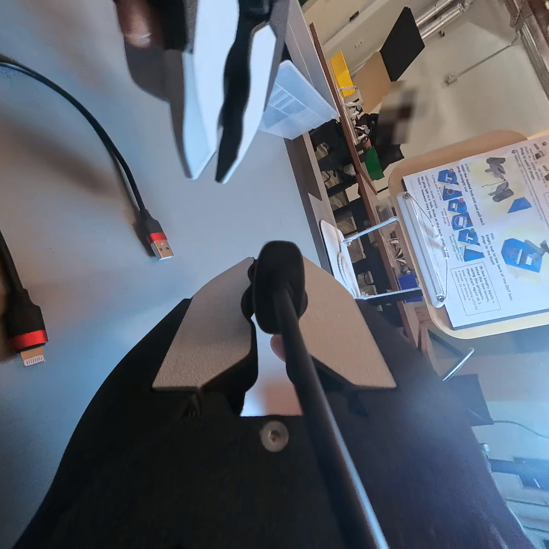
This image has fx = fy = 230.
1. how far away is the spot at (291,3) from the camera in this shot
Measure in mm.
399 mm from the camera.
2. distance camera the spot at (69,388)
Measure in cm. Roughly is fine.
I'd say 11 cm.
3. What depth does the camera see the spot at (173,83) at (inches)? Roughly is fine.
Roughly 4 in from the viewpoint.
